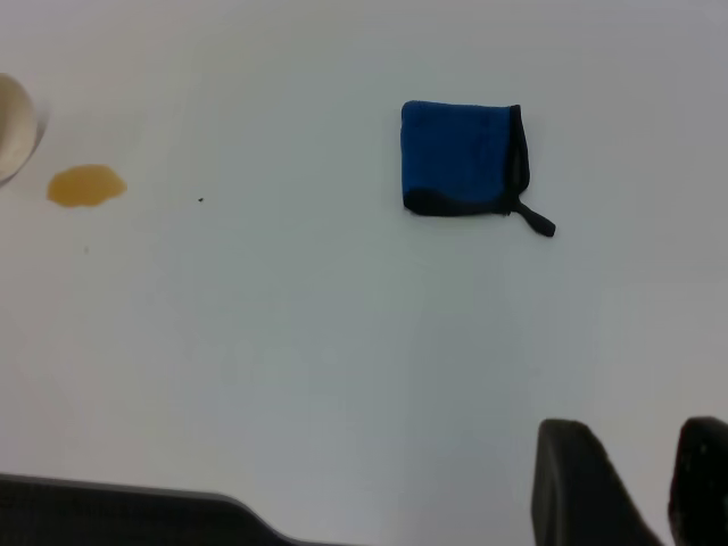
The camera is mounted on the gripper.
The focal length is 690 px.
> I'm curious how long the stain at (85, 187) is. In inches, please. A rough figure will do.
Somewhere around 3 inches.
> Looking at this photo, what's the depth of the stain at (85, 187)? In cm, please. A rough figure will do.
About 59 centimetres from the camera.
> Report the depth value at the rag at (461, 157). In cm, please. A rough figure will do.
The rag at (461, 157) sits about 60 centimetres away.
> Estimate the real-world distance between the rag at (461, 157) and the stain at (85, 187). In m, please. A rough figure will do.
About 0.32 metres, straight-line.
